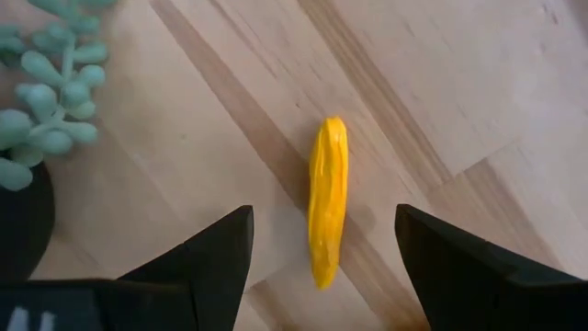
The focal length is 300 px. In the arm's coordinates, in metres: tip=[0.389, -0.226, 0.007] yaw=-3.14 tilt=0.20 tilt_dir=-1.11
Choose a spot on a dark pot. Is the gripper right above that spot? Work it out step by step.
Dark pot: pixel (28, 206)
Where the gripper would land: (329, 217)
Error right in the image ≈ -0.102 m
Error up in the image ≈ 0.006 m
Image right, in the arm's axes = (cos(yaw), sin(yaw)) = (cos(-3.14), sin(-3.14)) = (-1.000, -0.002)
Image up, in the arm's axes = (-sin(yaw), cos(yaw)) = (0.002, -1.000)
Move = error right × image right + error up × image up = -0.102 × (-1.000, -0.002) + 0.006 × (0.002, -1.000) = (0.102, -0.006) m
Target = tip + move = (0.389, -0.226) + (0.102, -0.006) = (0.491, -0.232) m
Distance to move = √(0.102² + (-0.006)²) = 0.102 m
Lined up (within 0.02 m)? 0.102 ≥ 0.02, so no
